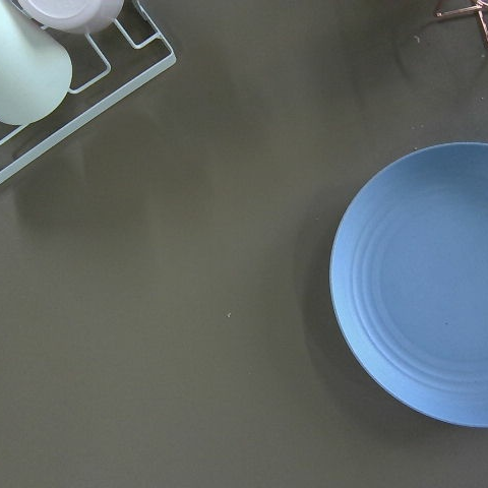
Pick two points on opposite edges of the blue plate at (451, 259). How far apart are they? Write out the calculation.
True size ≈ 22.3 cm
Opposite edges: (451, 144), (451, 422)
Apparent size = 422 − 144 = 278 px
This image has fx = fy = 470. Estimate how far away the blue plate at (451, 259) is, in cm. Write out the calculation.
Distance = focal length × true size / apparent size = 470 × 22.3 / 278 = 37.7 cm
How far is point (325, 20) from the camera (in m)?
0.446
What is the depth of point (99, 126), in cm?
44.4
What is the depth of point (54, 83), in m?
0.348
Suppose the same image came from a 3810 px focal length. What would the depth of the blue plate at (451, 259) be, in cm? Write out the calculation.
Distance = focal length × true size / apparent size = 3810 × 22.3 / 278 = 305.6 cm
